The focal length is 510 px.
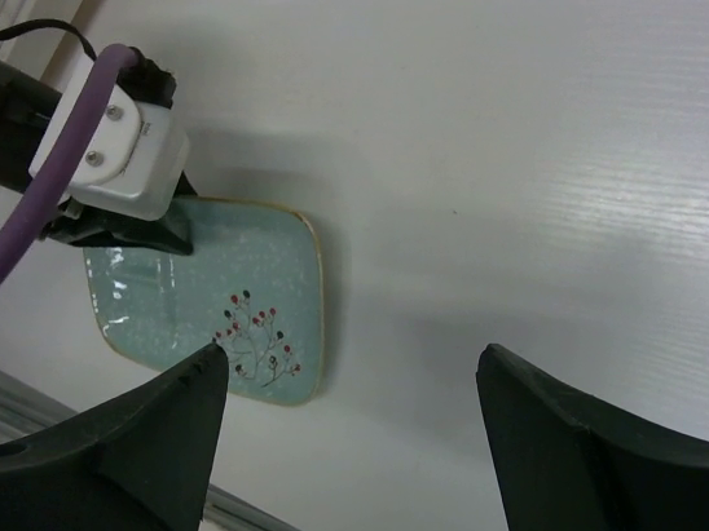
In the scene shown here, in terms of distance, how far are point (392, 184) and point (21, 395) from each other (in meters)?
0.437

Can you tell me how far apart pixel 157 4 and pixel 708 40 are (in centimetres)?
36.1

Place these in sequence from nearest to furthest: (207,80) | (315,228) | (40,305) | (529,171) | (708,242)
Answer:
(708,242) < (529,171) < (315,228) < (207,80) < (40,305)

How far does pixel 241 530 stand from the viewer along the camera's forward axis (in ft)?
1.203

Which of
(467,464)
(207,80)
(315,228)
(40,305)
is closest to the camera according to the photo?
(467,464)

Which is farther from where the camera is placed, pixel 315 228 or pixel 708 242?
pixel 315 228

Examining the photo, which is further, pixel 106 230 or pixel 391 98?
pixel 391 98

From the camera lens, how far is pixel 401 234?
30.3 centimetres

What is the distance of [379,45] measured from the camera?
1.000 feet

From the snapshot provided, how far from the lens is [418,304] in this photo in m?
0.300

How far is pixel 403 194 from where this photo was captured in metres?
0.302

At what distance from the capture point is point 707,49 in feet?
0.756

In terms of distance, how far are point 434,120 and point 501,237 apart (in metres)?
0.077

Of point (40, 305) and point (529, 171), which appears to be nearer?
point (529, 171)

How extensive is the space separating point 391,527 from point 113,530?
0.275 metres

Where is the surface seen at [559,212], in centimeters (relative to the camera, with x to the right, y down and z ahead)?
(10.6, -2.7, 26.2)

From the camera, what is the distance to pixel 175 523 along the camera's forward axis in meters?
0.104

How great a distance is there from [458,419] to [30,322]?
16.46 inches

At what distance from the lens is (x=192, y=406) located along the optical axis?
4.56 inches

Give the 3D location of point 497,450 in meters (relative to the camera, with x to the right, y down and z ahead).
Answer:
(0.036, 0.047, 0.127)

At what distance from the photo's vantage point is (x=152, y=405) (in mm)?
96

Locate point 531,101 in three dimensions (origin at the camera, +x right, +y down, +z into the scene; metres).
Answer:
(0.093, -0.086, 0.267)

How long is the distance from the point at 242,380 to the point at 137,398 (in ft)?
0.779
